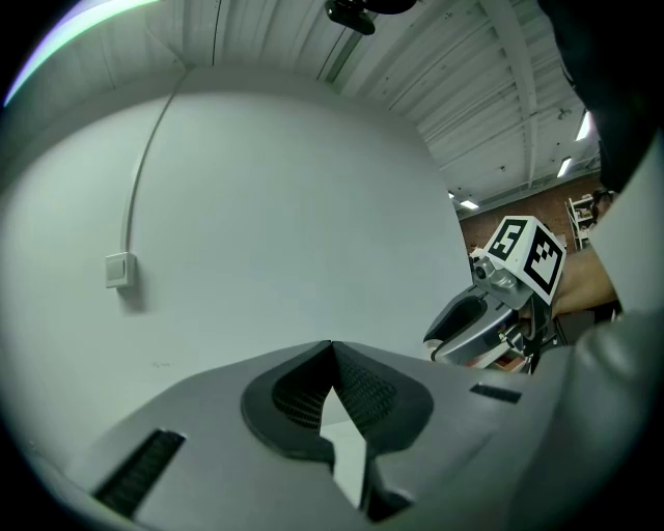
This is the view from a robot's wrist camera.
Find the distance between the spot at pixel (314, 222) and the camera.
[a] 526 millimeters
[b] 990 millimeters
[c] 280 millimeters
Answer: [a] 526 millimeters
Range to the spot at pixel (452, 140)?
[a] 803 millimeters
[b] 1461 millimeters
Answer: [b] 1461 millimeters
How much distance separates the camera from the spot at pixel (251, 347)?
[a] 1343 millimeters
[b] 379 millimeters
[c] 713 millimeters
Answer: [b] 379 millimeters
